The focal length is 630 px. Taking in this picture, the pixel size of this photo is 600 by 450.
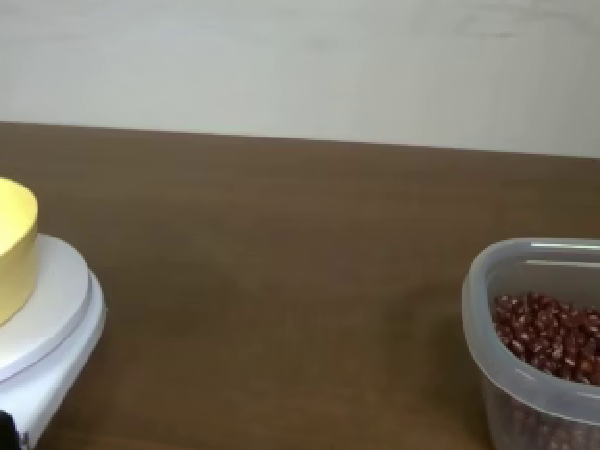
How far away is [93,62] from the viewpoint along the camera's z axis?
2.057 feet

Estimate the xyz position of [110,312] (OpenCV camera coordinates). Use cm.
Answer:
(-11.8, 5.5, 39.6)

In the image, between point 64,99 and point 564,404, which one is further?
point 64,99

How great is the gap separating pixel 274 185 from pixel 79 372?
248mm

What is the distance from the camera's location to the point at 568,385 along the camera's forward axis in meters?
0.24

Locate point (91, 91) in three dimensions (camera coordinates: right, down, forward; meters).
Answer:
(-0.211, -0.136, 0.643)

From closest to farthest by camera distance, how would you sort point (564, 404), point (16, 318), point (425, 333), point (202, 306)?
point (564, 404), point (16, 318), point (425, 333), point (202, 306)

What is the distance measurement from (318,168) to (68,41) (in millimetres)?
279

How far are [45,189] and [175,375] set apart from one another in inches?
10.52

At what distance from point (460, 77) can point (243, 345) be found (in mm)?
348

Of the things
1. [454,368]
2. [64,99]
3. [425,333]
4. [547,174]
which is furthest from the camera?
[64,99]

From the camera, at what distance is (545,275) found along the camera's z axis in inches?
12.75

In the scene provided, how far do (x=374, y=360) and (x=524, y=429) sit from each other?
10.6 cm

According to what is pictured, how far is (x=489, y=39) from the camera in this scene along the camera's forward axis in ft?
1.83

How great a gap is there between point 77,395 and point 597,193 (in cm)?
44.3

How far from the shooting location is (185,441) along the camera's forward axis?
30.9 centimetres

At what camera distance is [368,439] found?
0.31 meters

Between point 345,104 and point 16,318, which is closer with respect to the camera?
point 16,318

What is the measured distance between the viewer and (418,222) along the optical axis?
0.49 meters

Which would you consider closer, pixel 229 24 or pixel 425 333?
pixel 425 333

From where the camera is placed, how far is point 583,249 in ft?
1.05

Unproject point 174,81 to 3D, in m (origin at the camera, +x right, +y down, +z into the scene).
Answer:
(-0.124, -0.142, 0.623)

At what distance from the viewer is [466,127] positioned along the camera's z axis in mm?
602
